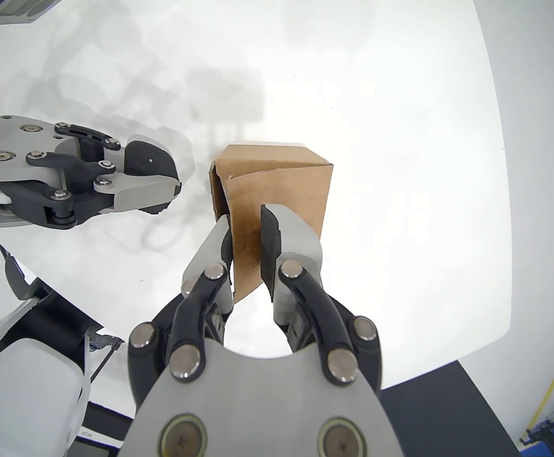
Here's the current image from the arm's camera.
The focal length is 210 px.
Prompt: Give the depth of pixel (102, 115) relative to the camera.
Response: 19.5 cm

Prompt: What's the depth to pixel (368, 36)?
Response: 17.1 cm

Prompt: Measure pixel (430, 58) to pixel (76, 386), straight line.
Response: 67.8 cm

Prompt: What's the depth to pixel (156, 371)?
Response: 6.1 cm

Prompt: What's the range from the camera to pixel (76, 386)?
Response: 33.4 cm

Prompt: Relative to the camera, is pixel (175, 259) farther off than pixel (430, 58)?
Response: yes

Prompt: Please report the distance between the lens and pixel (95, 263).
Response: 26.9 cm

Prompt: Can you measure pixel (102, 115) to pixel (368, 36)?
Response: 25.6 cm

